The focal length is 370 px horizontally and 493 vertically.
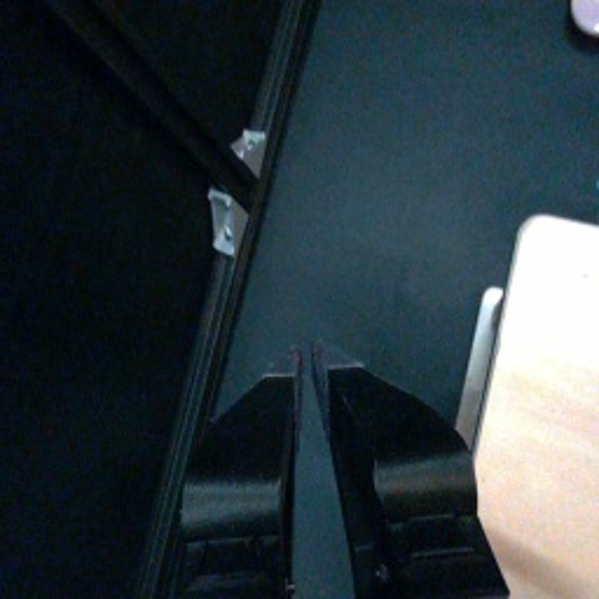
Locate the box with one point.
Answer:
(562, 354)

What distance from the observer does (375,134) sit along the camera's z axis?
13.90 inches

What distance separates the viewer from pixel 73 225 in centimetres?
22.0

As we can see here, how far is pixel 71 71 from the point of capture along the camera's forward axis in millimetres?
201

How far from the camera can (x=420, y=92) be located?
35.2 centimetres

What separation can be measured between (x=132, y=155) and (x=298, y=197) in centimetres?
16.8

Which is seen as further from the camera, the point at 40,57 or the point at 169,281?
the point at 169,281

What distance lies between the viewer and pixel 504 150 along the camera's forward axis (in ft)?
1.018

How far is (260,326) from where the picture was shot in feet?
1.190

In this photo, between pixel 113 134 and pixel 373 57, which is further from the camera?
pixel 373 57

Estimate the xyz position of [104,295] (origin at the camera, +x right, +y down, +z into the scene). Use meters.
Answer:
(-0.133, -0.002, 0.249)

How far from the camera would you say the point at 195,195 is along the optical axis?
1.021 feet

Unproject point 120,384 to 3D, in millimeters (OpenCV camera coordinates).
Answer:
(-135, 48, 275)

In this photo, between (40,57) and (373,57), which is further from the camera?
(373,57)

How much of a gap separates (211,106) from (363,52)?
6.79 inches

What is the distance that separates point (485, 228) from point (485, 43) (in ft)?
0.448

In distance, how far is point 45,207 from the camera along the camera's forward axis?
0.204 meters

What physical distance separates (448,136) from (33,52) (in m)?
0.307
